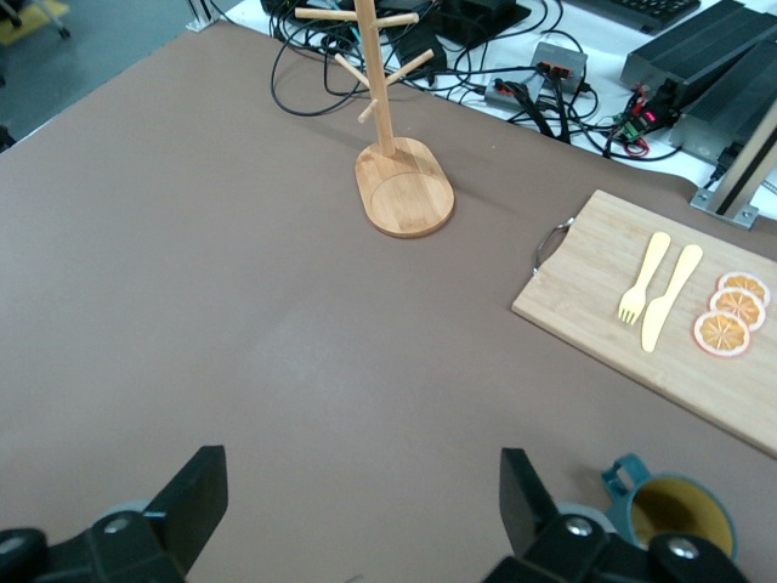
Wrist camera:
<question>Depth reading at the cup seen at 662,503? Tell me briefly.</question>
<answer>0.448 meters.</answer>
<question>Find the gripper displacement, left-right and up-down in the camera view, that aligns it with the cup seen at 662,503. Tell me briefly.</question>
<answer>About 0.269 meters to the right and 0.161 meters down.</answer>
